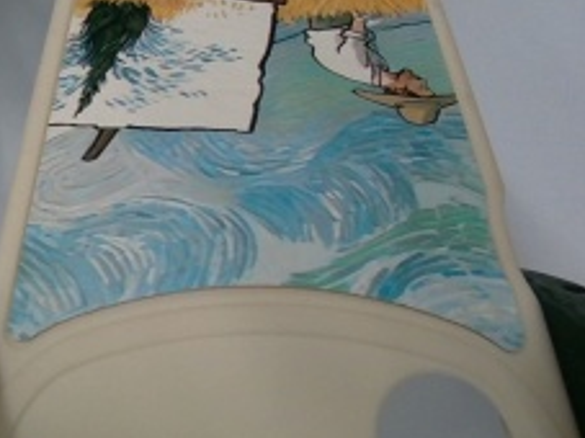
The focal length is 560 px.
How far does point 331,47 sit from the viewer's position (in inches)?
3.72

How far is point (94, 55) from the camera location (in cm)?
8.9

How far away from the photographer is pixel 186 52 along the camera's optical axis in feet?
0.30

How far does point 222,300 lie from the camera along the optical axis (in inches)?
2.73

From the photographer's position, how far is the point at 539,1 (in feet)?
0.83

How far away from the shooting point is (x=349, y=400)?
0.07m

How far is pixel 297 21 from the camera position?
97mm

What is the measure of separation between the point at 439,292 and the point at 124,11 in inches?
2.70

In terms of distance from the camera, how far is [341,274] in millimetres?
73

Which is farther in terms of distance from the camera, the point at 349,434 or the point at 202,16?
the point at 202,16

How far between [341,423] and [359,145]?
0.129ft

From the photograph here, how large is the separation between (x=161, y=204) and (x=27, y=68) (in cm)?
18.7

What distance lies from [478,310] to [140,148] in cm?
5.0

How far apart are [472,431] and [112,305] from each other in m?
0.04

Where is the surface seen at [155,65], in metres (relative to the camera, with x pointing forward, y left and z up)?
(0.089, 0.022, 0.025)

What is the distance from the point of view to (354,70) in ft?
0.30

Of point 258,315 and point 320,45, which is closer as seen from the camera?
point 258,315

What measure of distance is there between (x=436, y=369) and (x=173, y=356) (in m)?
0.03

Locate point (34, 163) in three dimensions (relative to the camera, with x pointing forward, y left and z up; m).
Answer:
(0.076, 0.037, 0.008)

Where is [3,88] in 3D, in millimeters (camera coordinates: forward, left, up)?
(219, 120, 55)

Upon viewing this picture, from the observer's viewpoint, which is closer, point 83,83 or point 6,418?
point 6,418
